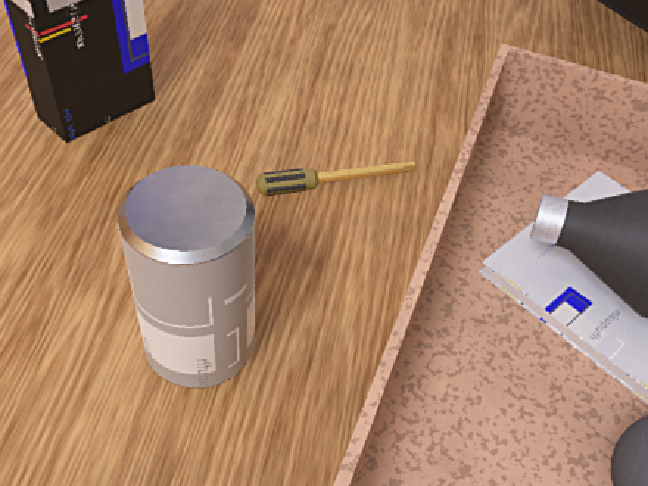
- Along the viewing direction, how far away is the can at x=192, y=273 (centimetres)?
- 34.1cm.
- distance from camera to the screwdriver at x=312, y=177 (centimetres)?
- 53.0cm.
- Check: the point at x=418, y=473 nearer than 20cm to camera? True or false?
- False.
- Estimate depth: the point at x=346, y=376. Use centimetres.
- 43.8cm.
